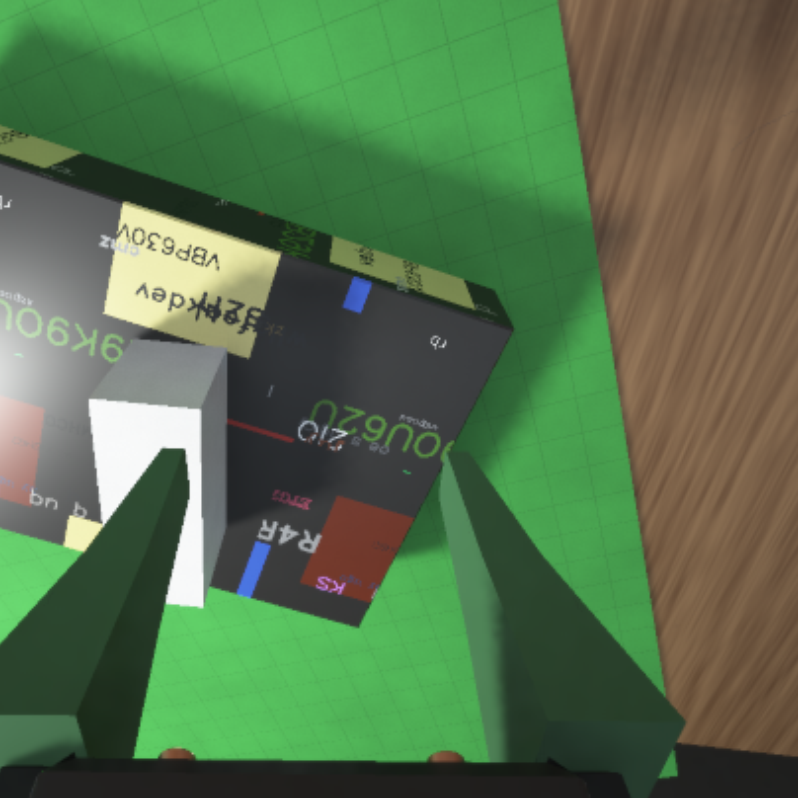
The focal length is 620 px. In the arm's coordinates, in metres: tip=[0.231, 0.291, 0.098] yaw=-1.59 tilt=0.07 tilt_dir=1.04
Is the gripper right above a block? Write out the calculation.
Block: at (168, 413)
Going straight down, the gripper lands at: (327, 357)
Error right in the picture ~ -0.043 m
Error up in the picture ~ 0.000 m
Picture right, in the arm's axes = (cos(yaw), sin(yaw)) = (cos(-1.59), sin(-1.59)) = (-0.019, -1.000)
Picture up, in the arm's axes = (-sin(yaw), cos(yaw)) = (1.000, -0.019)
Move = error right * picture right + error up * picture up = -0.043 * (-0.019, -1.000) + 0.000 * (1.000, -0.019) = (0.001, 0.043) m
Goal = tip + move = (0.231, 0.291) + (0.001, 0.043) = (0.232, 0.334) m
Length of the move = sqrt(0.001**2 + 0.043**2) = 0.043 m
Lined up (within 0.02 m)? 0.043 >= 0.02, so no
